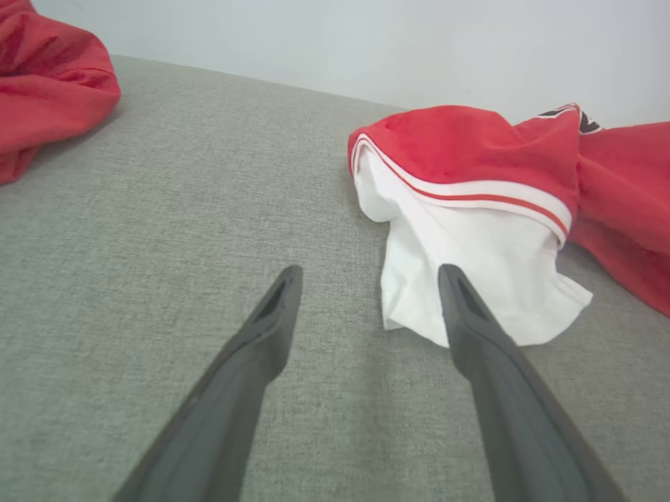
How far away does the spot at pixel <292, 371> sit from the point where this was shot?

around 14.2 centimeters

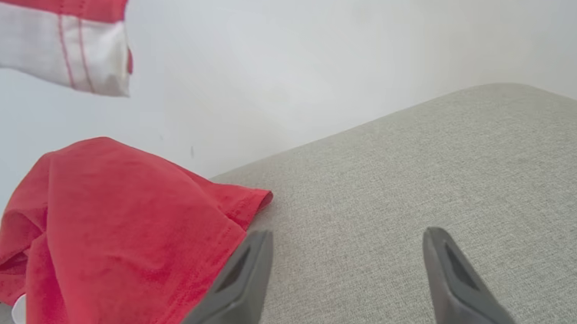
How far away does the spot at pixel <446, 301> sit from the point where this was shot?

around 7.6 centimeters

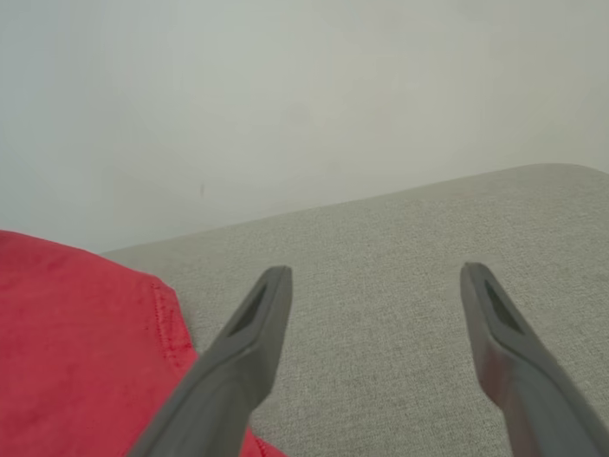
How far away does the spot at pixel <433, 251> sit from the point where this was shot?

around 31.3 centimeters

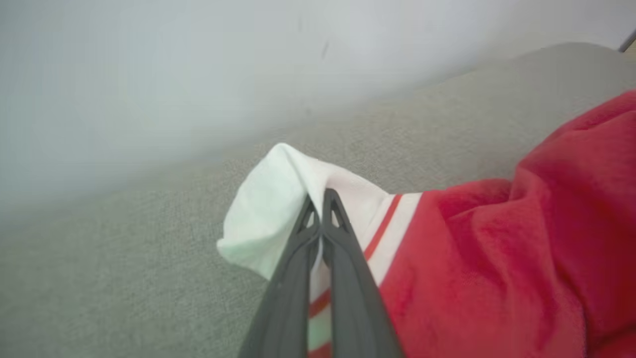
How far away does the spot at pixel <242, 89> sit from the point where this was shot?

around 30.5 centimeters

